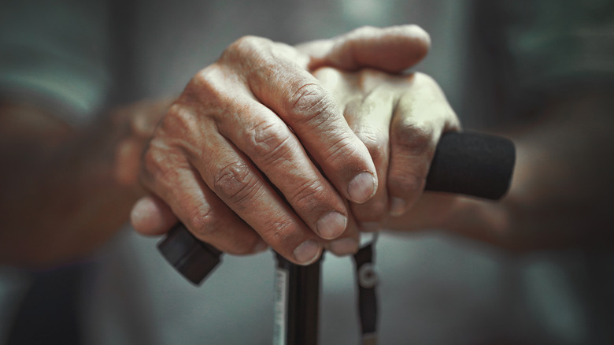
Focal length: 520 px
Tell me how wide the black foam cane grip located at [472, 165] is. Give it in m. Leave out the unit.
0.030

